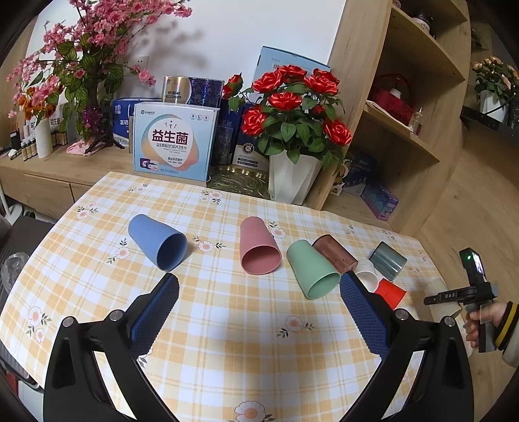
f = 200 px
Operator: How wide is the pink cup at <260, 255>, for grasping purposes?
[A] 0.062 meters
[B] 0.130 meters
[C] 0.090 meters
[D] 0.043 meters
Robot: [A]
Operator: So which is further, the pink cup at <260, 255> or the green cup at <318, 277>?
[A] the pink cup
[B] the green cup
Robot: [A]
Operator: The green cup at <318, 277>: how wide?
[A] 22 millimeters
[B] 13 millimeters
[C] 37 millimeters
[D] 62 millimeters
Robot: [D]
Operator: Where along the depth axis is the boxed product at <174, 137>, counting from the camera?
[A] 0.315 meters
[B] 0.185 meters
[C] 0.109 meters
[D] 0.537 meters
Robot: [D]
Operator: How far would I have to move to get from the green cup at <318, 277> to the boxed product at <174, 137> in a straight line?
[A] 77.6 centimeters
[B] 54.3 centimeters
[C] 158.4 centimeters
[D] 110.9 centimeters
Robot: [B]
